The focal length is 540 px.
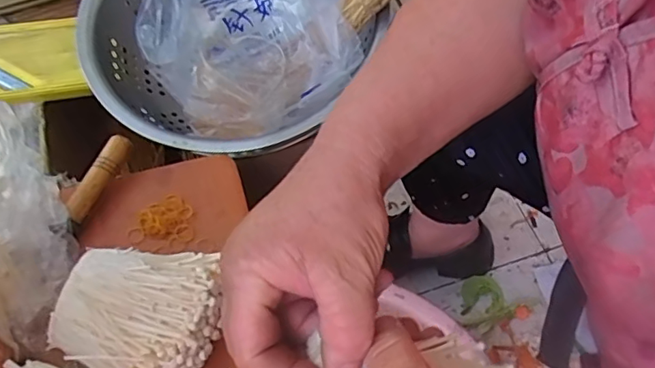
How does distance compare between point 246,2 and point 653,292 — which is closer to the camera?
point 653,292

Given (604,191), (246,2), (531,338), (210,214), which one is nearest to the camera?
(604,191)

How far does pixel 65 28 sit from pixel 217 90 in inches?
10.31

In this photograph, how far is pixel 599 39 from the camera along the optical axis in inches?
8.60

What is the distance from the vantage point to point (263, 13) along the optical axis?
23.65 inches

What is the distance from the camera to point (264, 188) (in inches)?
26.16

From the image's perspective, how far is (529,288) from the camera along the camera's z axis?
2.483 ft

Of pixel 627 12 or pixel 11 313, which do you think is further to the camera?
pixel 11 313

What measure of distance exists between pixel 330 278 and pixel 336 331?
0.023 m

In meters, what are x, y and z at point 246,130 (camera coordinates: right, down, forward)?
(-0.091, -0.061, 0.626)

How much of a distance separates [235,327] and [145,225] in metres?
0.305

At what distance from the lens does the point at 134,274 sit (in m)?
0.416

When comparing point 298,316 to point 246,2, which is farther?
point 246,2

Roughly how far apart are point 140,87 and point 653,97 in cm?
64.0

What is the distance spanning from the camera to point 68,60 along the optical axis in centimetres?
69.8

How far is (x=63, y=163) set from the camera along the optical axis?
1049 millimetres

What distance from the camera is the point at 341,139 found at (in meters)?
0.270

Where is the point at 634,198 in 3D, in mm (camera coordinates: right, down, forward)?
(122, 6, 203)

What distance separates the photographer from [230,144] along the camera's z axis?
1.911 feet

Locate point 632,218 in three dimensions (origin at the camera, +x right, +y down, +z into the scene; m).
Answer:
(0.123, 0.014, 0.206)

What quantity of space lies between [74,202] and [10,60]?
0.281 meters

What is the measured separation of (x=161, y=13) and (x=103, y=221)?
316 mm

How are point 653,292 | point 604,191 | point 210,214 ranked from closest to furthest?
point 653,292, point 604,191, point 210,214
